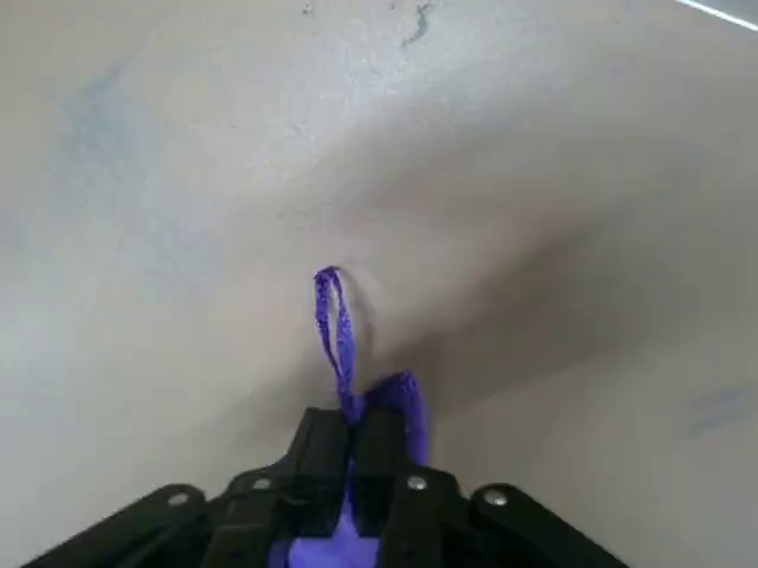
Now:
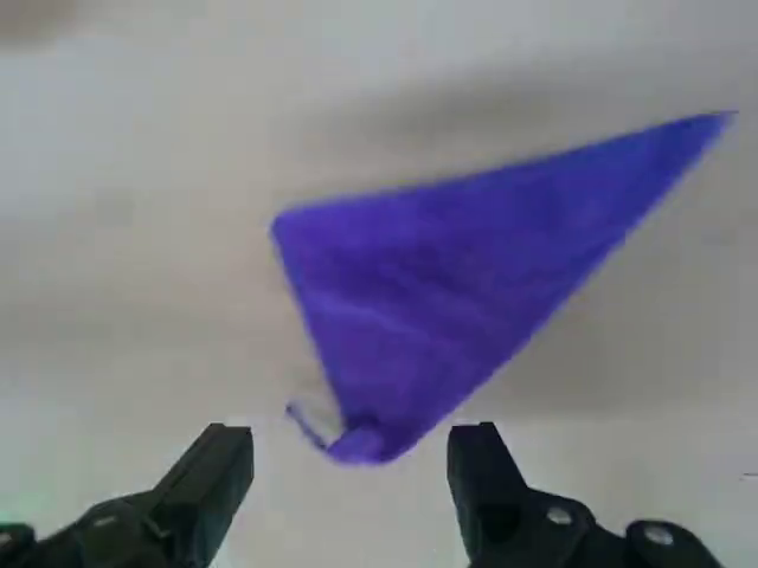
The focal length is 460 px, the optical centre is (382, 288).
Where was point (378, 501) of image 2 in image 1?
out of view
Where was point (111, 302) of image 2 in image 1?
out of view
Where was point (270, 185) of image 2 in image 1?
out of view
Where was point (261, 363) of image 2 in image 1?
out of view
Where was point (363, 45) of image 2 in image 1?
[26, 443]
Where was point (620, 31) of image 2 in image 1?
[271, 371]
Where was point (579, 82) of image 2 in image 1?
[260, 427]
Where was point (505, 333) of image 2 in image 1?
out of view
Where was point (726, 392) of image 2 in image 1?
out of view
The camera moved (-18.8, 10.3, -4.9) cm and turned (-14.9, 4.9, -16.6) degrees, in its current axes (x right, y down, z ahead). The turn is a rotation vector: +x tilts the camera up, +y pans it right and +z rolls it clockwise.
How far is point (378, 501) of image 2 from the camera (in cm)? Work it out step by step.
In image 1: out of view, so can't triangulate
Depth by eye ≈ 46.8 cm
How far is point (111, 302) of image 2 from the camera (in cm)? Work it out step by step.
In image 1: out of view, so can't triangulate
Depth by eye ≈ 39.0 cm
